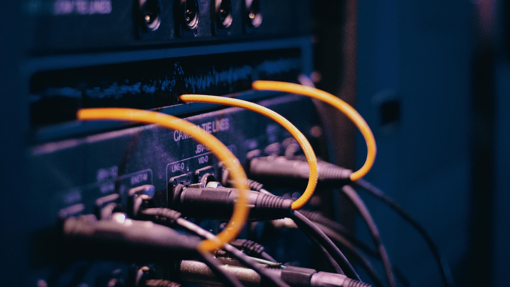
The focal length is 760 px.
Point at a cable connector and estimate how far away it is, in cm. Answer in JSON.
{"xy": [124, 238], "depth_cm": 39.0}
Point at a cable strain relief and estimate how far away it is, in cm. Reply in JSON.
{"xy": [160, 215], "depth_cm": 44.2}
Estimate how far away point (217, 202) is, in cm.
46.5
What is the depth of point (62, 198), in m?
0.40
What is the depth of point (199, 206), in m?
0.47
